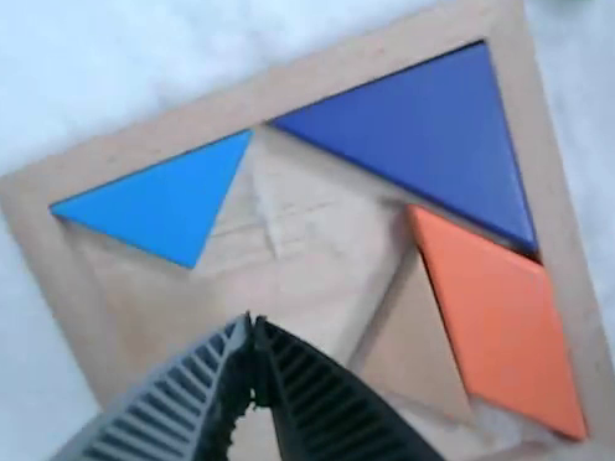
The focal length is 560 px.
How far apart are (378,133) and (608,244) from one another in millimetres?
64

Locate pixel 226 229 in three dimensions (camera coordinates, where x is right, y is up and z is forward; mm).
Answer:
(-19, 0, 133)

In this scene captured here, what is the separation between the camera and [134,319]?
136 mm

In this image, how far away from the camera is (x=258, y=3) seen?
0.124 metres

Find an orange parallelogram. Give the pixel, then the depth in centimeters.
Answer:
[501,321], 13.3 centimeters

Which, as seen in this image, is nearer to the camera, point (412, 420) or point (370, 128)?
point (370, 128)

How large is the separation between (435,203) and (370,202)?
1.5 centimetres

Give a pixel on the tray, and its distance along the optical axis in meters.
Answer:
[25, 202], 0.123 meters

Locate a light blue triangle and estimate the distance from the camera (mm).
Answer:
(159, 200), 123 mm

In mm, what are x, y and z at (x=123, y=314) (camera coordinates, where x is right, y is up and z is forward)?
(-45, -21, 136)

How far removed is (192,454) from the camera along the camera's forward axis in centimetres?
8.6

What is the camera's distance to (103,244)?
13.2 centimetres

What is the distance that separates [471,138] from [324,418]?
2.69 inches

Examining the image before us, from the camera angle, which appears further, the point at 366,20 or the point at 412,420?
the point at 412,420

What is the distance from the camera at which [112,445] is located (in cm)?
8.7

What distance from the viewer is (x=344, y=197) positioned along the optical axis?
13.3cm

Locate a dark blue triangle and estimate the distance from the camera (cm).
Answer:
(420, 134), 12.4 cm

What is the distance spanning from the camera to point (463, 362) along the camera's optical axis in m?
0.135

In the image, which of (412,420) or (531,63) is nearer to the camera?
(531,63)

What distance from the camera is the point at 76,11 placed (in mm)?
122

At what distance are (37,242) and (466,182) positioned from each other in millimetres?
98
